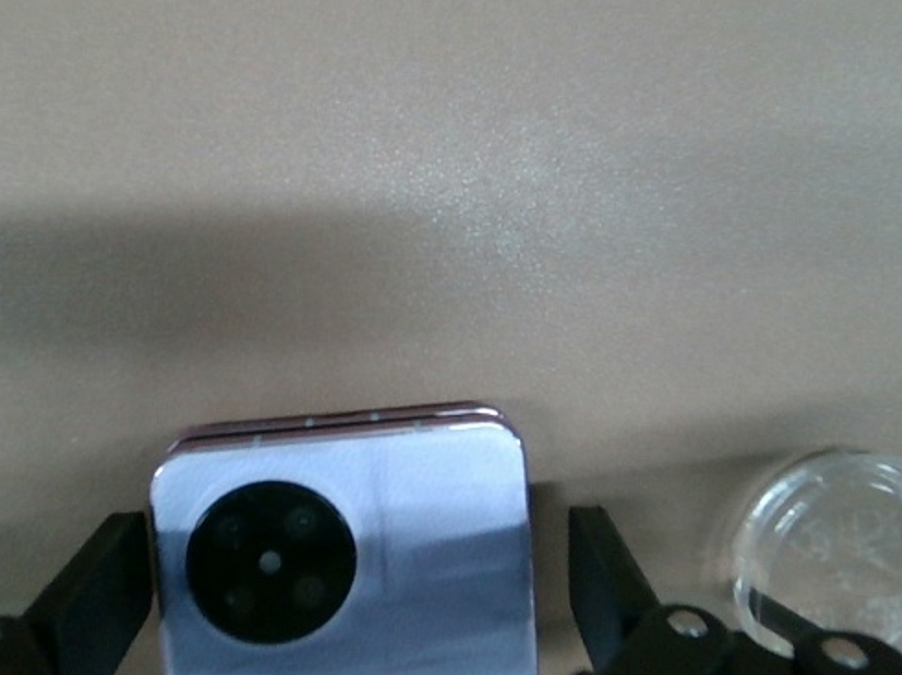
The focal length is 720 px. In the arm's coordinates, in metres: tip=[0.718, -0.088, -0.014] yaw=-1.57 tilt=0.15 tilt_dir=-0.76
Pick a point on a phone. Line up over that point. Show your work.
Phone: pixel (364, 557)
Where the gripper would land: (359, 522)
Gap right in the image ≈ 0.000 m
Gap up in the image ≈ 0.002 m
Image right, in the arm's axes = (cos(yaw), sin(yaw)) = (cos(-1.57), sin(-1.57)) = (0.001, -1.000)
Image up, in the arm's axes = (-sin(yaw), cos(yaw)) = (1.000, 0.001)
Move = gap right × image right + gap up × image up = 0.000 × (0.001, -1.000) + 0.002 × (1.000, 0.001) = (0.002, 0.000) m
New position = tip + move = (0.718, -0.088) + (0.002, 0.000) = (0.720, -0.088) m
Length of the move = √(0.002² + 0.000²) = 0.002 m
Lined up before moving (within 0.02 m)? 0.002 < 0.02, so yes
